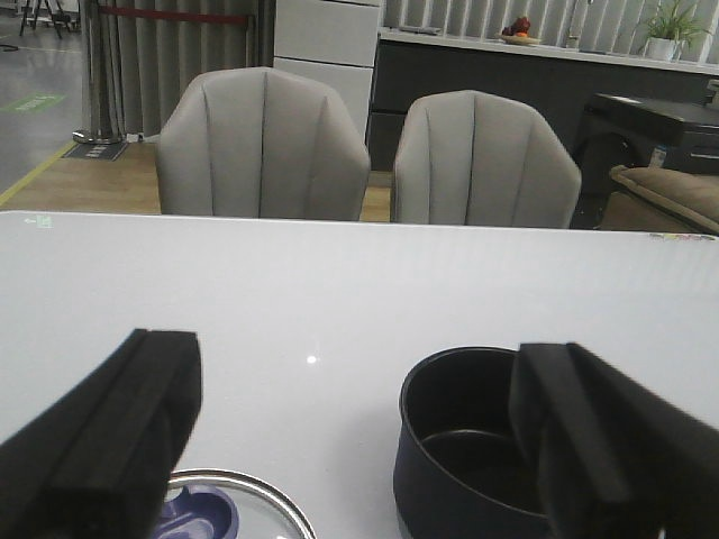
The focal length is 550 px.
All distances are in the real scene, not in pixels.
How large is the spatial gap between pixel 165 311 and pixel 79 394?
0.564 metres

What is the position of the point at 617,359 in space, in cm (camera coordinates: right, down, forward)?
(29.3, 13.2, 63.3)

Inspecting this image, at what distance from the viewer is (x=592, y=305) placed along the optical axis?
74.5cm

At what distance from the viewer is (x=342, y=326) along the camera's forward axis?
2.068 ft

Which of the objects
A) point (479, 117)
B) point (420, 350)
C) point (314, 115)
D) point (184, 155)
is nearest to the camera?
point (420, 350)

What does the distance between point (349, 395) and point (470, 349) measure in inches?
5.20

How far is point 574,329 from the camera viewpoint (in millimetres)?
685

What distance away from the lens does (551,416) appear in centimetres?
9.0

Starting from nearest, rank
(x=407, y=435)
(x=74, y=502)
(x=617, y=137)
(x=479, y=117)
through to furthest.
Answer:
(x=74, y=502), (x=407, y=435), (x=479, y=117), (x=617, y=137)

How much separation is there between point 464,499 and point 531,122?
3.913 ft

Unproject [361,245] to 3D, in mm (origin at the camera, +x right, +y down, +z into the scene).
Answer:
(1, 1, 841)

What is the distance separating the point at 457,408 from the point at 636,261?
0.579m

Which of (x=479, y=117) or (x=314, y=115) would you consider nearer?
(x=314, y=115)

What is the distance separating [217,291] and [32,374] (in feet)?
0.714

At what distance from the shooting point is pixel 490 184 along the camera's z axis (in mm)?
1391

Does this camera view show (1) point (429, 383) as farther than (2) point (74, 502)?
Yes

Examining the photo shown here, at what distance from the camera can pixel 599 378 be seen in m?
0.090

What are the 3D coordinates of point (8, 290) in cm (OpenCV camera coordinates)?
(-39.3, 5.1, 62.1)

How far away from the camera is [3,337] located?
21.46 inches

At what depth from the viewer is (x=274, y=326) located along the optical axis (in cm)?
61.5

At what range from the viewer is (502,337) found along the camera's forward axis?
65.0cm

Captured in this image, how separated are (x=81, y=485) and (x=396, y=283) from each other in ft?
2.225

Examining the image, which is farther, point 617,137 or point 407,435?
point 617,137
